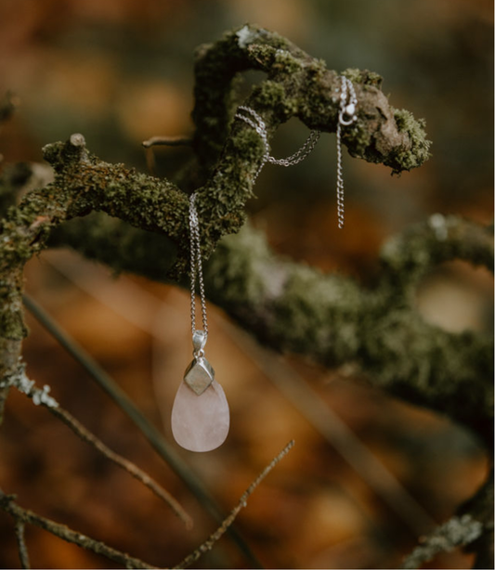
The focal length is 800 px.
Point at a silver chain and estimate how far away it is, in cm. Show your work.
Pixel: (267, 158)
Endpoints: (191, 330), (351, 84)
Size in pixels = √((351 − 191)² + (330 − 84)²) = 293 px
Actual size ≈ 8.0 cm
Depth = focal length × actual size / size in pixels = 800 × 8.0 / 293 = 21.8 cm
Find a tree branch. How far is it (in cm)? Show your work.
Pixel: (344, 311)
Endpoints: (61, 233), (492, 348)
Size in pixels = √((492 − 61)² + (348 − 233)²) = 446 px
Actual size ≈ 18.2 cm
Depth = focal length × actual size / size in pixels = 800 × 18.2 / 446 = 32.6 cm
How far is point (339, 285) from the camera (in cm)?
33.6
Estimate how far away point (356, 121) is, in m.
0.215
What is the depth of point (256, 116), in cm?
21.7
